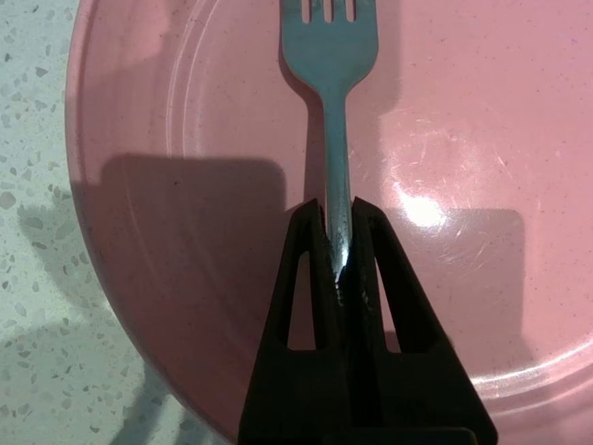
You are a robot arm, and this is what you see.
the spot at (372, 60) depth estimate (mm):
125
the silver fork at (331, 88) depth from viewpoint (mm):
124
closest to lens, the spot at (344, 416) or the spot at (16, 43):
spot at (344, 416)
the spot at (294, 129) distance to camera (mm):
137
